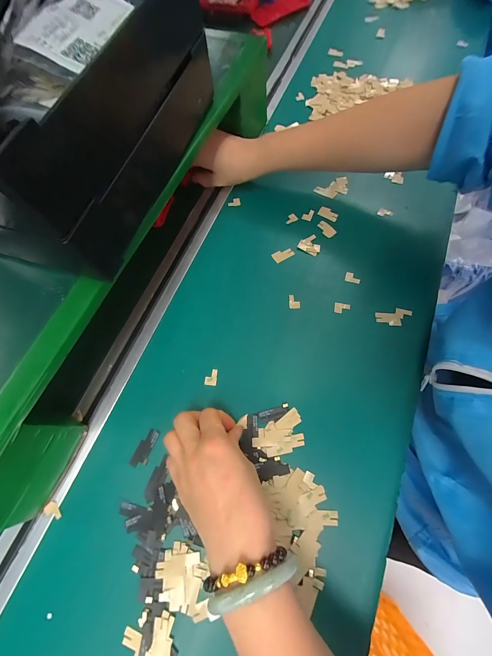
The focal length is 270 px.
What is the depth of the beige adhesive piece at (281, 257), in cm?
35.8
